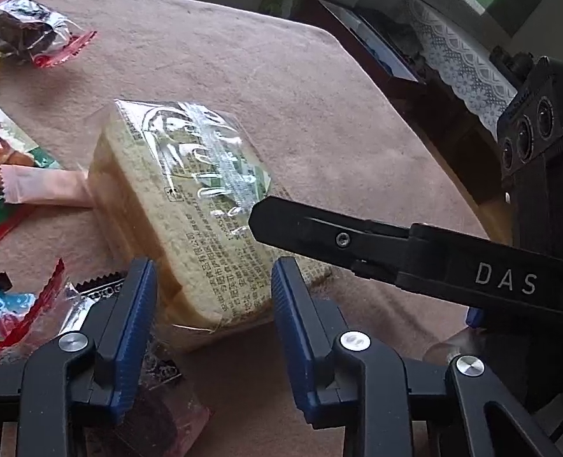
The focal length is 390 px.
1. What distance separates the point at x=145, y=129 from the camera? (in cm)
14.9 centimetres
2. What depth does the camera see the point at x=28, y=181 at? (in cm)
14.4 centimetres
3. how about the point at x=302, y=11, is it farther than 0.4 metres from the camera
yep
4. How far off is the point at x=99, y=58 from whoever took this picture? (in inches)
8.8 inches
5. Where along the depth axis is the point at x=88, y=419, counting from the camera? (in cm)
6.5 centimetres
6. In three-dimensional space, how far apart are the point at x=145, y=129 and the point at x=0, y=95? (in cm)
10.3 centimetres
